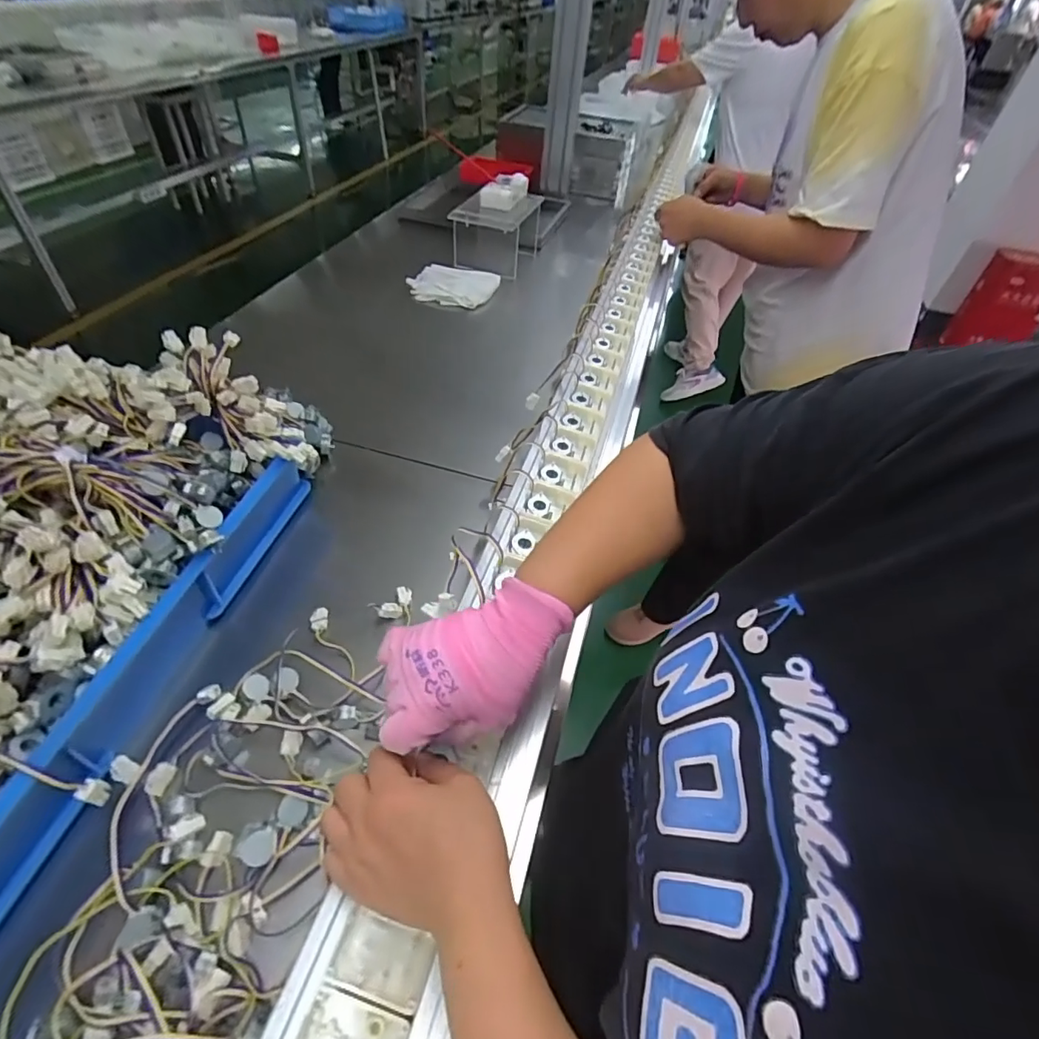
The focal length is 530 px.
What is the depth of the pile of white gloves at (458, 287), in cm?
116.5
